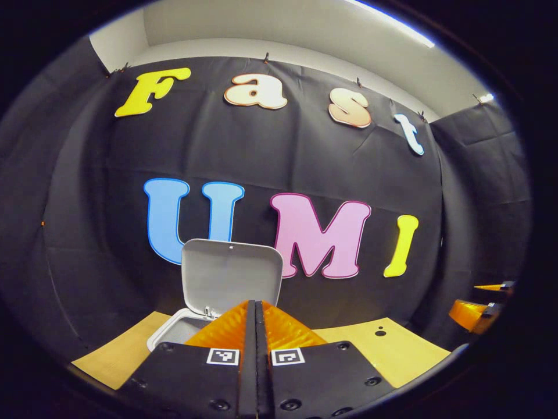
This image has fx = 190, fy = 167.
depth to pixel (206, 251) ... 30.4cm.
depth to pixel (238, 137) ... 56.1cm.
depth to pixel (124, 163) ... 45.9cm.
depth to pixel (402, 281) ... 65.5cm.
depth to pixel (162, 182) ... 48.7cm.
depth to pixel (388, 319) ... 67.7cm.
